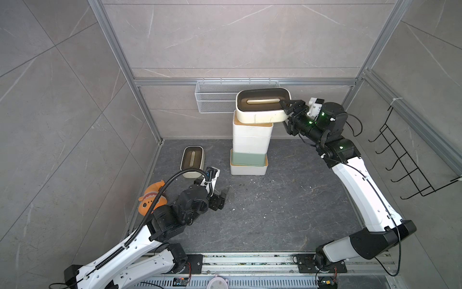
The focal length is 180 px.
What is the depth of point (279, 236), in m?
0.829
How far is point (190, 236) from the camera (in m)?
0.825
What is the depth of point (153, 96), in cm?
102.5
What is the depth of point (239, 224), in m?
0.862
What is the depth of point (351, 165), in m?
0.455
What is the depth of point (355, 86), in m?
0.947
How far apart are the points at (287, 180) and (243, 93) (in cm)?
59.8
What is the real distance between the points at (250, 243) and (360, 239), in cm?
47.9
